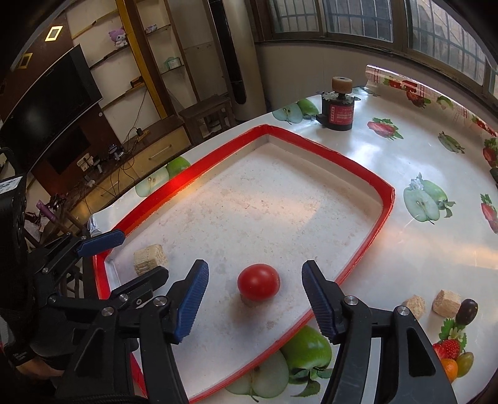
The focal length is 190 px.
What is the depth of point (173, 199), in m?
0.229
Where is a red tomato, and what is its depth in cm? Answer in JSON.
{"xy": [258, 282], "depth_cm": 13.2}
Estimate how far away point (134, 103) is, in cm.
137.1
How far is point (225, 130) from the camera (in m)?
1.633
